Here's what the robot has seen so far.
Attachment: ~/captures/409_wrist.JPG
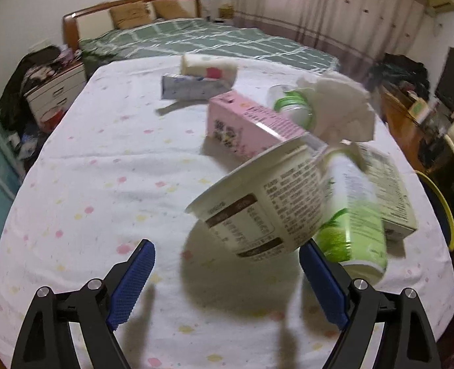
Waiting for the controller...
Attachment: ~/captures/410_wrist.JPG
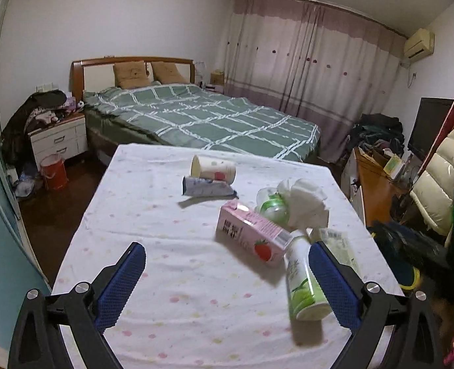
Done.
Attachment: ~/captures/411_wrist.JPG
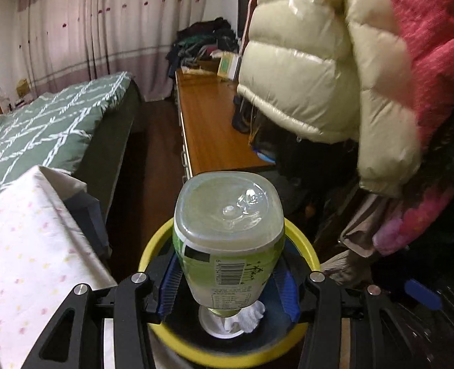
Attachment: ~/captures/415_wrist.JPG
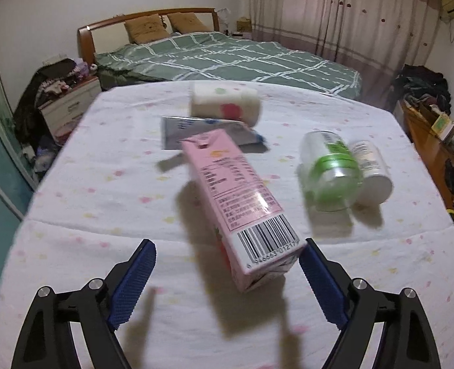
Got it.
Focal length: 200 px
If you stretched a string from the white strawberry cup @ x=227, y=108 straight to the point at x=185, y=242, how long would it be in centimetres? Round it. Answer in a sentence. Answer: The vector from the white strawberry cup @ x=227, y=108 to the point at x=185, y=242 has a length of 15 cm.
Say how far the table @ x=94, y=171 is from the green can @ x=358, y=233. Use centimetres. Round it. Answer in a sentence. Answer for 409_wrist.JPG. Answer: Between the table @ x=94, y=171 and the green can @ x=358, y=233, the distance is 24 cm.
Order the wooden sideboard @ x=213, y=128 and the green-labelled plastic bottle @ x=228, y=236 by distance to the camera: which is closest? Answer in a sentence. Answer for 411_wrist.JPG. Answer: Depth-wise, of the wooden sideboard @ x=213, y=128 and the green-labelled plastic bottle @ x=228, y=236, the nearer is the green-labelled plastic bottle.
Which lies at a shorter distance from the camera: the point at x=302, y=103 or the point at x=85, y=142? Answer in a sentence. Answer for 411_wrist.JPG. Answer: Comparing how far the point at x=302, y=103 and the point at x=85, y=142 are from the camera, the nearer is the point at x=302, y=103.
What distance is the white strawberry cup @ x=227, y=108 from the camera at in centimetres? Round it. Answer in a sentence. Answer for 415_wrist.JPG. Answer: The z-distance from the camera to the white strawberry cup @ x=227, y=108 is 22 cm.
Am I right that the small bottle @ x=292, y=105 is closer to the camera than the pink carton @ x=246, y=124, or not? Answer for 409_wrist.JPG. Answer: No
